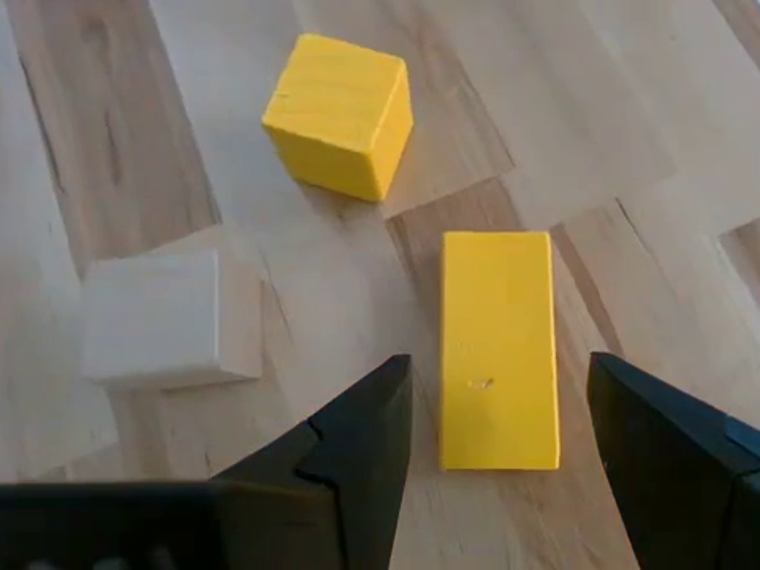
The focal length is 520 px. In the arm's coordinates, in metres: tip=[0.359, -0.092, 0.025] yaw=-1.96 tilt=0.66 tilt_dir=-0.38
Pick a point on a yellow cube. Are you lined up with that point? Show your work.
Yellow cube: pixel (338, 119)
Where the gripper would land if lowered vertically: (501, 384)
Error right in the picture ≈ -0.041 m
Error up in the picture ≈ 0.064 m
Picture right, in the arm's axes = (cos(yaw), sin(yaw)) = (cos(-1.96), sin(-1.96)) = (-0.379, -0.925)
Picture up, in the arm's axes = (-sin(yaw), cos(yaw)) = (0.925, -0.379)
Move = error right × picture right + error up × picture up = -0.041 × (-0.379, -0.925) + 0.064 × (0.925, -0.379) = (0.075, 0.014) m
New position = tip + move = (0.359, -0.092) + (0.075, 0.014) = (0.434, -0.078) m
Distance to move = √(0.075² + 0.014²) = 0.076 m
Lined up (within 0.02 m)? 0.076 ≥ 0.02, so no
